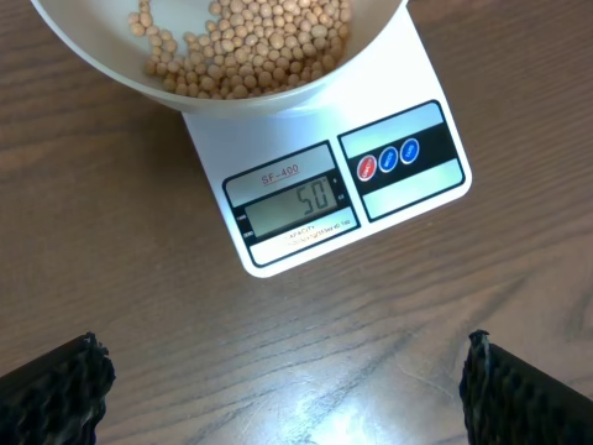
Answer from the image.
Before approaching the white bowl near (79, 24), how far must I move horizontally and vertically to be lined up? Roughly is fine. Use a full sentence.
Answer: Centering the claw on the white bowl means moving it 4 inches left and 3 inches up.
Would moving the gripper 3 inches in its pointing direction leave it still before the white kitchen scale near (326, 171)? Yes or no?
Answer: yes
Depth reading at the white bowl? Roughly is fine. Use a full sentence.
Answer: Relative to the camera, the white bowl sits at a depth of 7 inches.
How far in front of the end effector tip, along its axis, is the display? Roughly is fine. Use a full sentence.
Answer: Moving straight along its axis, the tool tip reaches the level of the display after 6 inches.
Does the white kitchen scale appear on the left or right relative to the tool tip? Use a full sentence.
Answer: To reach the white kitchen scale, the hand has to go right.
